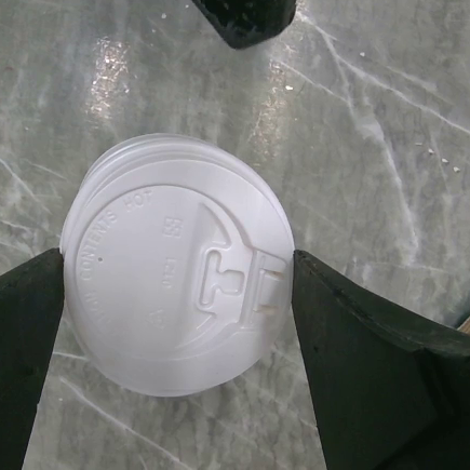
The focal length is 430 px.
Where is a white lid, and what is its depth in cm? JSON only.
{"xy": [177, 245], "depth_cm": 14.1}
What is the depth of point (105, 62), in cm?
26.8
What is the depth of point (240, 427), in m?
0.29
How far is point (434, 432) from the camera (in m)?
0.06
